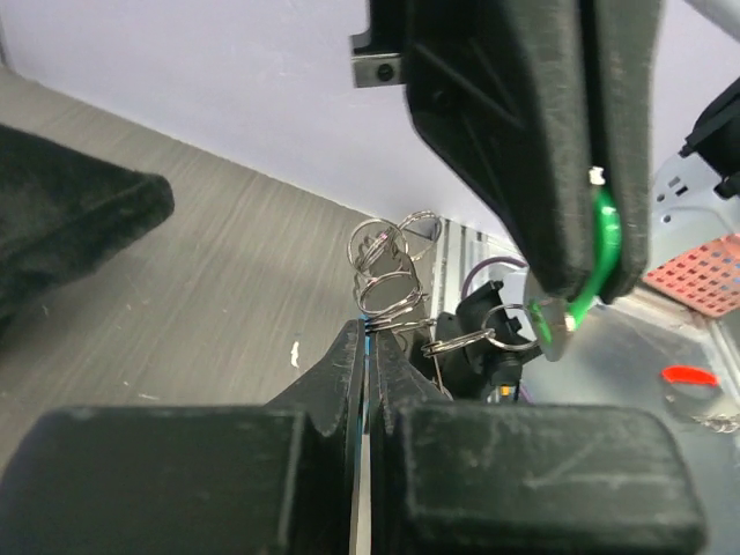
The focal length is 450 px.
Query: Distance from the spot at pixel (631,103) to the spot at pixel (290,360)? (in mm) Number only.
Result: 449
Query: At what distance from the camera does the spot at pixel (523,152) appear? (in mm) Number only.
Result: 96
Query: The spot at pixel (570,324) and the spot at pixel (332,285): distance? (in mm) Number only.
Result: 492
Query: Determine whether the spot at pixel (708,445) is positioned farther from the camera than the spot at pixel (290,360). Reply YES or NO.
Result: YES.
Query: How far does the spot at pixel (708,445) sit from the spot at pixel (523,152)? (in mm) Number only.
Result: 735
